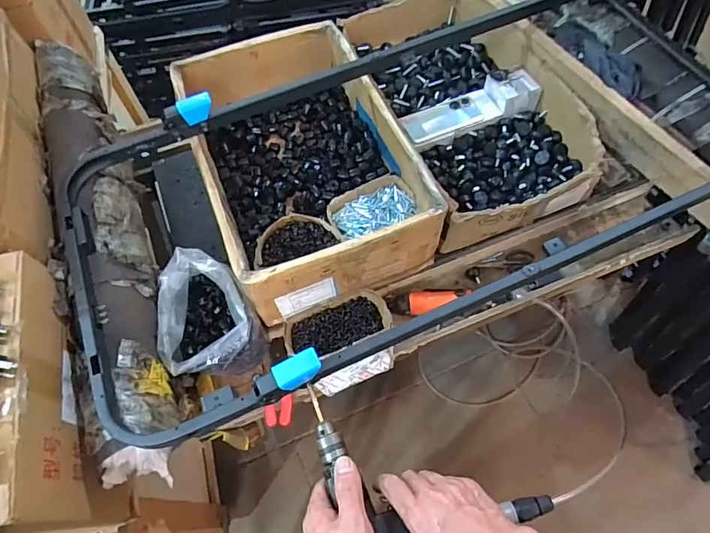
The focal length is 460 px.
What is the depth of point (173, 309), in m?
0.693
